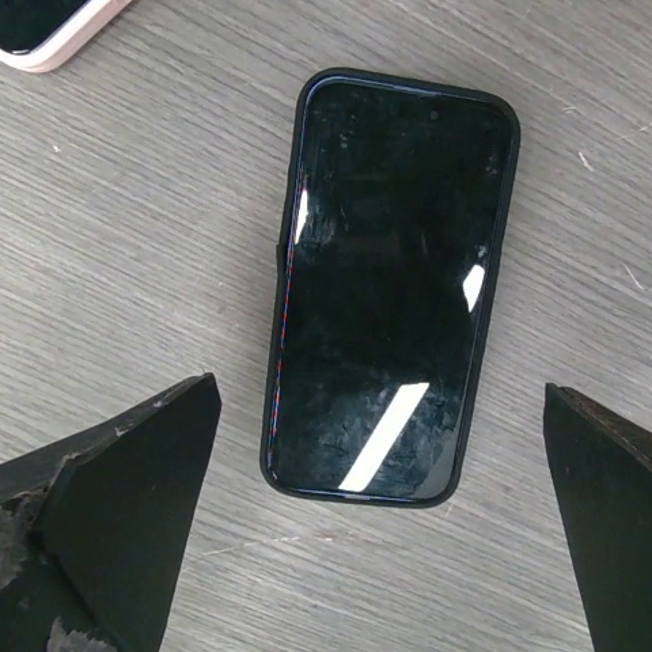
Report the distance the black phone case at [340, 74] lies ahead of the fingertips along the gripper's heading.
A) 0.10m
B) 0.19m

A)

